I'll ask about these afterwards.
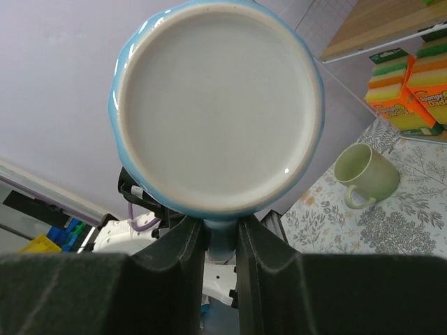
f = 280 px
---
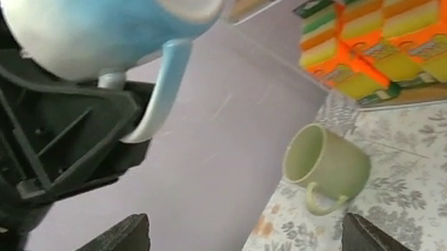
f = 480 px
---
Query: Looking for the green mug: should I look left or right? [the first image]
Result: Right
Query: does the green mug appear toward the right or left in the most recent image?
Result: Right
